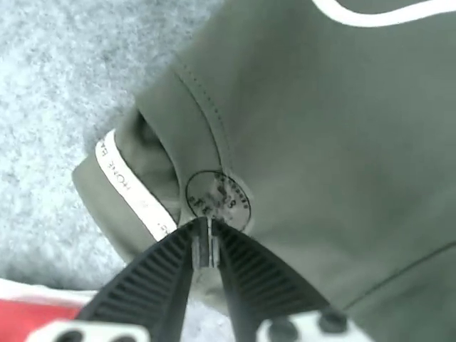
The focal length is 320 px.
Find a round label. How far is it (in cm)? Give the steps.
Pixel: (214, 196)
Edges: (187, 187), (250, 207)
Span in pixels = √((250 − 187)² + (207 − 187)²) = 66 px
Actual span ≈ 2.8 cm
Distance from the camera = focal length × actual span / span in pixels = 320 × 2.8 / 66 = 13.6 cm
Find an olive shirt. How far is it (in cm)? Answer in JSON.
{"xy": [300, 126], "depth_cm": 12.6}
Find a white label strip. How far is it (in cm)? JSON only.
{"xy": [149, 210], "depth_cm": 13.3}
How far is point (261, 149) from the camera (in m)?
0.129
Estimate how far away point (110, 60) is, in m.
0.129
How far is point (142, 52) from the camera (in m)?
0.127
